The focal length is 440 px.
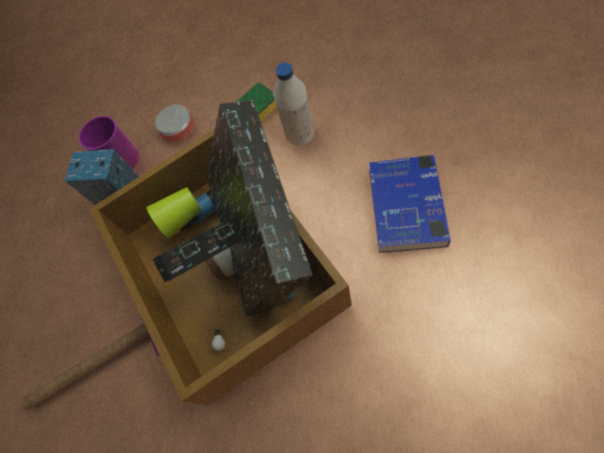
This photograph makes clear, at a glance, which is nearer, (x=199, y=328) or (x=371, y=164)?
(x=199, y=328)

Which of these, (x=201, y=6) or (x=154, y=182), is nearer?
(x=154, y=182)

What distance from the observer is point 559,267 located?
0.765 meters

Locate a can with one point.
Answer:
(174,123)

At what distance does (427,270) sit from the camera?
0.792 m

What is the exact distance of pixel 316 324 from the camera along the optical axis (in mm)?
744

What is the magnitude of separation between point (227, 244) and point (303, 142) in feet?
1.079

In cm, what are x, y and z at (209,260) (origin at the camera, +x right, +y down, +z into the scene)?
(-16.5, 6.0, 78.3)

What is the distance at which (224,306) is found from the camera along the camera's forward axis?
813 mm

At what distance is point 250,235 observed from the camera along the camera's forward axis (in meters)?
0.645

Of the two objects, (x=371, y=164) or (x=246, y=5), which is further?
(x=246, y=5)

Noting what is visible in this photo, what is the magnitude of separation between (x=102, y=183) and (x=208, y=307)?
0.996 ft

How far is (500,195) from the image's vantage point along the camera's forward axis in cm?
83.1

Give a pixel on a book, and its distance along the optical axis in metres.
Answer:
[408, 205], 0.815 metres

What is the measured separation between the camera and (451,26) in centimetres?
101.3

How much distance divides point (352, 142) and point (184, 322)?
1.607 ft

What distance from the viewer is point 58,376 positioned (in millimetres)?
779

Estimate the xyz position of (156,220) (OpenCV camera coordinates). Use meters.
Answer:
(-0.264, -0.010, 0.789)

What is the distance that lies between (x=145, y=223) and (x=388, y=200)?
49.6 centimetres

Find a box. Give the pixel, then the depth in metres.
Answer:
(196,250), 0.674 metres
